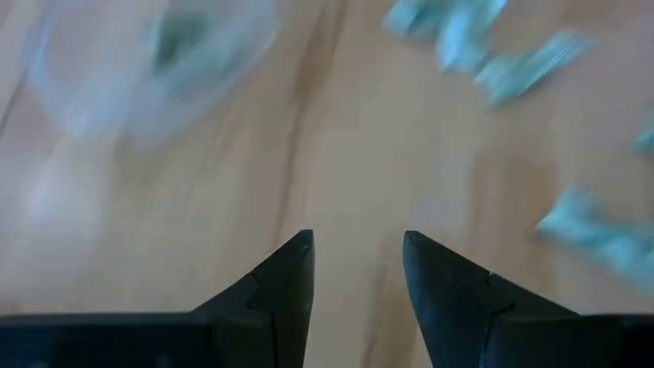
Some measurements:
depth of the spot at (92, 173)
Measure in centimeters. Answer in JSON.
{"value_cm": 20.8}
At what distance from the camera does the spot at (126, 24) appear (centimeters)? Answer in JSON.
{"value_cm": 24.1}
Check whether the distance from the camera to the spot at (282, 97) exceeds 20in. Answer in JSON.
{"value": false}
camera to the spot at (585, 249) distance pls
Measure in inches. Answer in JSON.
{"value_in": 6.4}
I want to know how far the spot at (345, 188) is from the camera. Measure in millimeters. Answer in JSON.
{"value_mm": 186}
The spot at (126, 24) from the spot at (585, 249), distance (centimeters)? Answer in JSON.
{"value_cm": 32.4}
